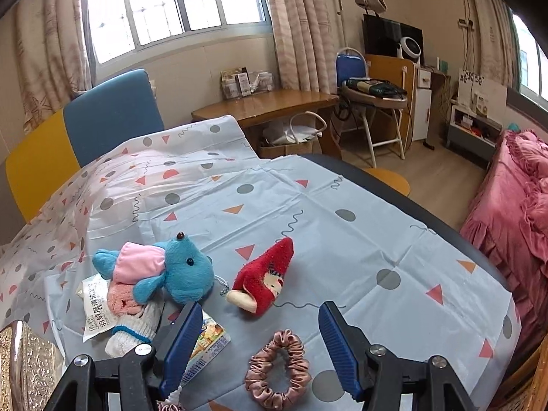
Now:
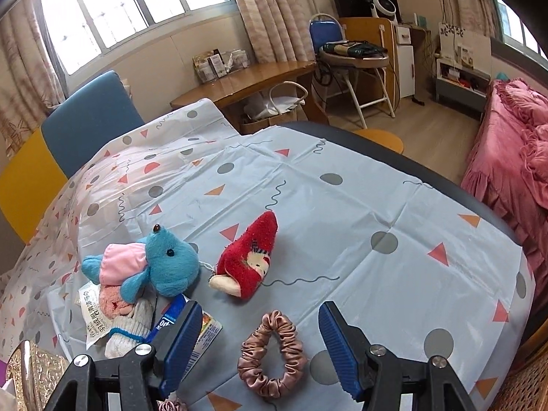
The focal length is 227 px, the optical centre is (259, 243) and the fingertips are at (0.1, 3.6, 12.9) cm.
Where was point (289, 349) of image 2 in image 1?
[296, 366]
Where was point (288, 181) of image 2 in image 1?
[305, 211]
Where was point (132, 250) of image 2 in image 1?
[151, 252]
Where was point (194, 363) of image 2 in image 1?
[199, 370]
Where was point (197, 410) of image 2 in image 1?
out of view
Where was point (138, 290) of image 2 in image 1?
[151, 293]
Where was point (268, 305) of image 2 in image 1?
[278, 324]
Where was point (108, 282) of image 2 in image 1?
[121, 280]
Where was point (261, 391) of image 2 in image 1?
[265, 403]
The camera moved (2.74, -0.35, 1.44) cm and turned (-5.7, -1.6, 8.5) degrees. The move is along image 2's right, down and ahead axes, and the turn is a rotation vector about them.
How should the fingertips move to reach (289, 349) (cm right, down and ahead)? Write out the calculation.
In image 1: (296, 366)
Lens distortion: too large to triangulate
Estimated depth ≈ 17.0 cm
Right of the camera ≈ 2.4 cm
Down from the camera ≈ 8.6 cm
From the fingertips = (right, down, depth) − fingertips = (2.4, 8.6, 17.0) − (0.1, 3.6, 12.9) = (2.3, 5.0, 4.1) cm
If I closed now, would that point be between the fingertips? no
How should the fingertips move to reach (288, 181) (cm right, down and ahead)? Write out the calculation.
In image 1: (305, 211)
Lens distortion: small
Corrected for the turn = (305, 211) rotated by (5.7, 1.6, -8.5) degrees = (306, 180)
Parallax in x = 306 − 288 = 18 px
Pixels from centre = 306 − 259 = 47 px
Depth = (focal length × move right − pixels from centre × move ahead) ÷ parallax = (227 × 2.74 − 47 × 1.44) ÷ 18 = (621.98 − 67.68) ÷ 18 = 554.3 ÷ 18 = 30.8 cm
Right of the camera ≈ 4.0 cm
Down from the camera ≈ -8.6 cm
From the fingertips = (right, down, depth) − fingertips = (4.0, -8.6, 30.8) − (0.1, 3.6, 12.9) = (3.9, -12.2, 17.9) cm
If I closed now, would that point be between the fingertips? no
